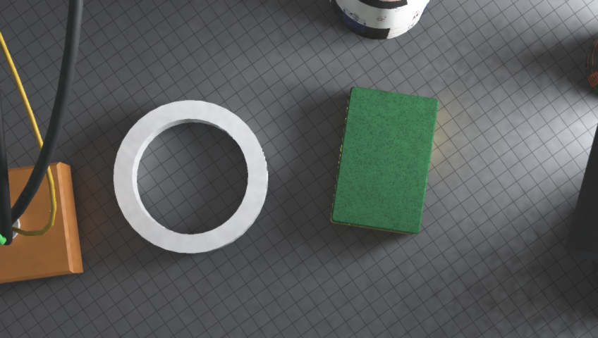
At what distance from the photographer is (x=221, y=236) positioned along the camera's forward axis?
0.916 metres

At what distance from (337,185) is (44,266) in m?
0.195

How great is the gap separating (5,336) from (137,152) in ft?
0.501

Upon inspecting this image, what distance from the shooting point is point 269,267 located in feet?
3.078

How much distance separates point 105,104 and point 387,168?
196mm

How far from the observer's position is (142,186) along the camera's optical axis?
3.092 ft

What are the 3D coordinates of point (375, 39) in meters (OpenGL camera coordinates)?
(0.051, 0.087, -0.940)

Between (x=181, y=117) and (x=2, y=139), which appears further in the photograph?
(x=181, y=117)

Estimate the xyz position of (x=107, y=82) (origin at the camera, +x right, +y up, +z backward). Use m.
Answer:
(-0.129, 0.058, -0.947)

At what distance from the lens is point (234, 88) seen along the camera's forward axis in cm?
94.6

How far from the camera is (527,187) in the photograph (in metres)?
0.940

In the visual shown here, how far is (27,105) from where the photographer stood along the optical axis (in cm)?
82.3

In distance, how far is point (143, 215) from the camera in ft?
3.009

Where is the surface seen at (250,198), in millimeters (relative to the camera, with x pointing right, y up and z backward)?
(-32, -19, -917)

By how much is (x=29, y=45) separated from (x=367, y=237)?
0.262m

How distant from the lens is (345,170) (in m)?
0.911

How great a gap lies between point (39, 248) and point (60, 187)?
4.1cm

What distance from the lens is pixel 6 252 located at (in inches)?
35.35

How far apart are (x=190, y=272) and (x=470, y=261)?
18.7cm

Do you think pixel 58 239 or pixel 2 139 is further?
pixel 58 239
